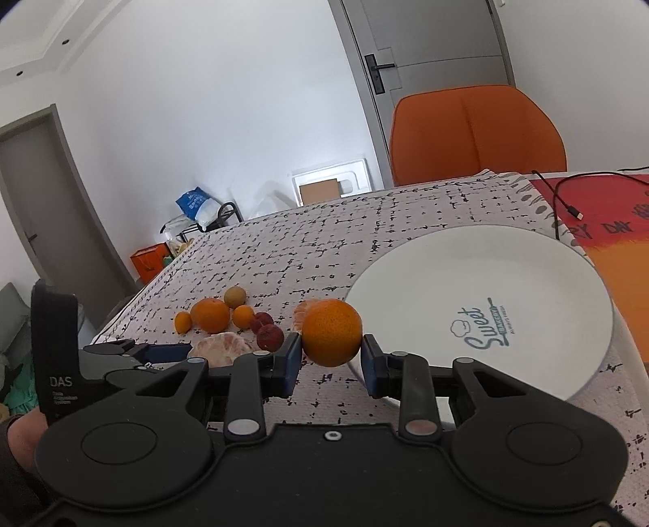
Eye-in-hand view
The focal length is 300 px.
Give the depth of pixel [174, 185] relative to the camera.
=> 79.2 inches.
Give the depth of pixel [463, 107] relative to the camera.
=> 26.2 inches.
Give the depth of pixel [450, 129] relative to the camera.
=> 26.5 inches.
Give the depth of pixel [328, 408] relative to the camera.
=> 7.9 inches.
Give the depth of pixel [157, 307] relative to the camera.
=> 15.7 inches.
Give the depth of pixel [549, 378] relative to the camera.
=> 5.5 inches.
